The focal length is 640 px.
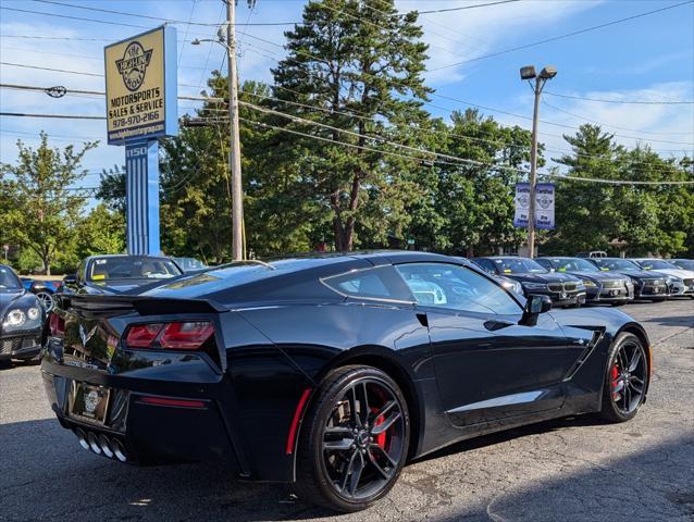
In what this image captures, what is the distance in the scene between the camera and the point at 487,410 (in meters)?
4.09

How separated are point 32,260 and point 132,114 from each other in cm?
3590

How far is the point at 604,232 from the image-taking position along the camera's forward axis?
50469mm

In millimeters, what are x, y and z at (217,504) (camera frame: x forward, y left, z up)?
(3555, 718, -1344)

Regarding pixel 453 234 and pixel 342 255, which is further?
pixel 453 234

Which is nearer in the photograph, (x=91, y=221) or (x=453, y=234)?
(x=91, y=221)

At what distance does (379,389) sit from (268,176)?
135 ft

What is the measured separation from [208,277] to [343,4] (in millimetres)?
34851

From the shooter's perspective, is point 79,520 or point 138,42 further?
point 138,42

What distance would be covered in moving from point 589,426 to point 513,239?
5309cm

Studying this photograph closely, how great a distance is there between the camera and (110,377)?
3.25 metres

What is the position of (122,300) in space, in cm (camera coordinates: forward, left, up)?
(341, 119, -21)

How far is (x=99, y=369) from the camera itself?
335 cm

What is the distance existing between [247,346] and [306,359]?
310mm

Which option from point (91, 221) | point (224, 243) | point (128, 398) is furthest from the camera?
point (224, 243)

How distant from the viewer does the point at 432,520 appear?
10.8 ft

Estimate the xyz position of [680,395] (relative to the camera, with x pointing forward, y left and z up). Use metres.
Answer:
(6.24, -3.24, -1.30)

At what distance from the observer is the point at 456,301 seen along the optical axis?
423cm

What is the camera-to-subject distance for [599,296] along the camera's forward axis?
713 inches

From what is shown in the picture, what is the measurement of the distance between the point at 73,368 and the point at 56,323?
0.52 m

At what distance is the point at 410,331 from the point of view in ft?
12.2

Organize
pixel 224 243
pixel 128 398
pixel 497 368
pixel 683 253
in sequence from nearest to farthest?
pixel 128 398 → pixel 497 368 → pixel 224 243 → pixel 683 253

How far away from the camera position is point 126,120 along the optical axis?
797 inches
